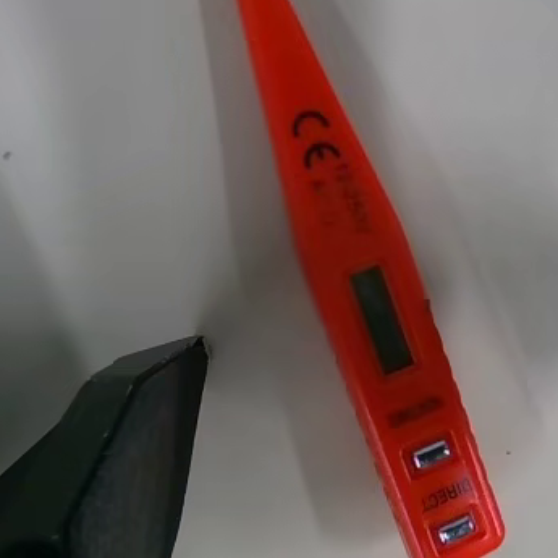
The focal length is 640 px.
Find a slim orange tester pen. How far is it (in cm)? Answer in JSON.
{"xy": [369, 304], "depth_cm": 9.8}
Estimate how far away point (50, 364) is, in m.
0.097
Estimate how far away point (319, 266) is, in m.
0.097
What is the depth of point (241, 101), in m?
0.099
